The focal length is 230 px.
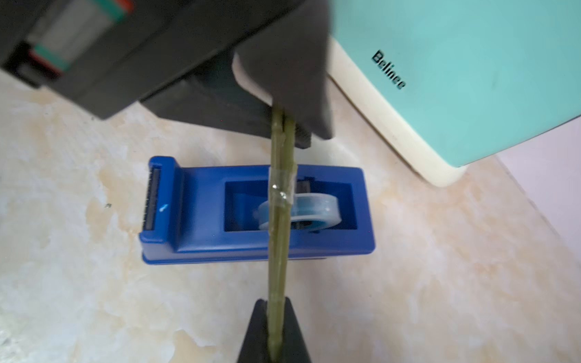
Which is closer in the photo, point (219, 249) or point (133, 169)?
point (219, 249)

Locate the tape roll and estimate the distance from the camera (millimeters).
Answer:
(312,211), 136 millimeters

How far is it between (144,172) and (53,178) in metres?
0.056

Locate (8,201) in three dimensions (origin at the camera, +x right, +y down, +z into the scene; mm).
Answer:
(-184, 13, 137)

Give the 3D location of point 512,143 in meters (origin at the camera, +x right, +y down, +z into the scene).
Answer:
(0.201, -0.032, 0.226)

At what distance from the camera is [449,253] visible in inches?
11.63

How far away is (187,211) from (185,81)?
3.82 inches

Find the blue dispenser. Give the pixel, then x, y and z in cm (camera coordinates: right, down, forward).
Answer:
(202,211), at (-5.5, 1.7, 14.0)

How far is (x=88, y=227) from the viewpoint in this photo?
151mm

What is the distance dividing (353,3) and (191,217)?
0.786 feet

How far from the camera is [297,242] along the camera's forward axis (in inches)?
5.73

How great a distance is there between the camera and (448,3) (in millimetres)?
191

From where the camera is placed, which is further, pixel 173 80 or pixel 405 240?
pixel 405 240

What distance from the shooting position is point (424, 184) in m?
0.314

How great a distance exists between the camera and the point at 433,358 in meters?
0.240

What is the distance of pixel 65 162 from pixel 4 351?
109 millimetres

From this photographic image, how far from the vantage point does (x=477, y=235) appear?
329 millimetres

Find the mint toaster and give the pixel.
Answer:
(469,71)

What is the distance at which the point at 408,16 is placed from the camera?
0.210 m

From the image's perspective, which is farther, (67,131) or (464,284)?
(464,284)
